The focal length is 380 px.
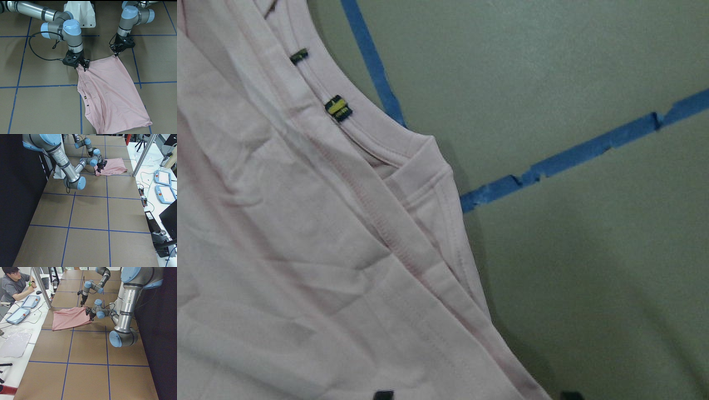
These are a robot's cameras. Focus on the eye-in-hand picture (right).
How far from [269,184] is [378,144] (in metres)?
0.07

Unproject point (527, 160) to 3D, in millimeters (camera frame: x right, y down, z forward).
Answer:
(45, -21, 209)

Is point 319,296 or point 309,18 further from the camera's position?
point 309,18

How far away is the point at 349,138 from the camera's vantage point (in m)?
0.23

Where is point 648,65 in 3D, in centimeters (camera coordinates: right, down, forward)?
(10.9, -7.1, 20.5)

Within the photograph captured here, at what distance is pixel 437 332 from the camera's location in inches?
7.78

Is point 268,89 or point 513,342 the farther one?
point 268,89

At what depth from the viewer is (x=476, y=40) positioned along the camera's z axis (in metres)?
0.23

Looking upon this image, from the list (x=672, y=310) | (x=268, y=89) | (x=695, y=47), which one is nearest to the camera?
(x=672, y=310)

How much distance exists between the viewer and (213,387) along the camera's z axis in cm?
21.6

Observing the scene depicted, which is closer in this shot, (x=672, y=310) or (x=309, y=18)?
(x=672, y=310)

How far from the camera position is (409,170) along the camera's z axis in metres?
0.22

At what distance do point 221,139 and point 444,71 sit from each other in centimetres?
14.9

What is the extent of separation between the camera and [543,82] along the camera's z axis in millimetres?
215

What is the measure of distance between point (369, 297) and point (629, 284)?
133mm

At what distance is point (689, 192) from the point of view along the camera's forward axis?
0.622 ft

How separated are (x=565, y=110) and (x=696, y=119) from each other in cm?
6.5

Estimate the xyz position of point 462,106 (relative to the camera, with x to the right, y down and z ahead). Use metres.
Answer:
(0.011, -0.053, 0.222)

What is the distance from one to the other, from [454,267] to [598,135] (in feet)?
0.34

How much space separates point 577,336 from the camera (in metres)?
0.19

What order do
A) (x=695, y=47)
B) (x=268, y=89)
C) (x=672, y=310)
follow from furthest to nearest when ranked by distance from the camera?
1. (x=268, y=89)
2. (x=695, y=47)
3. (x=672, y=310)

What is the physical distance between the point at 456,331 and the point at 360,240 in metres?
0.07

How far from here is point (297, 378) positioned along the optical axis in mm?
207
